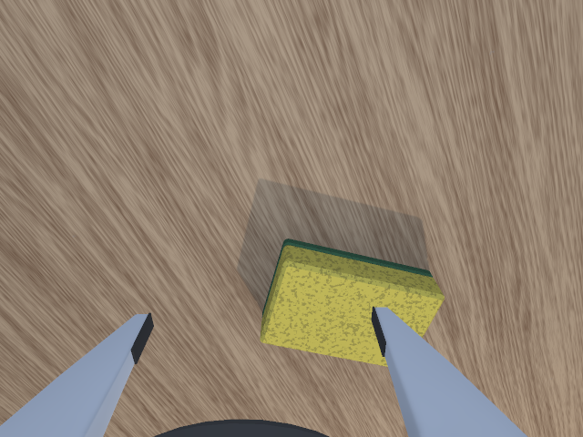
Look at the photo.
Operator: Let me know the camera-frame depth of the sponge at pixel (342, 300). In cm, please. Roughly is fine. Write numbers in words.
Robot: Twenty centimetres
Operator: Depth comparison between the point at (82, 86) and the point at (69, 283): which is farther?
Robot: The point at (69, 283)
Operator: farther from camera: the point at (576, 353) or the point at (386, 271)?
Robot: The point at (576, 353)
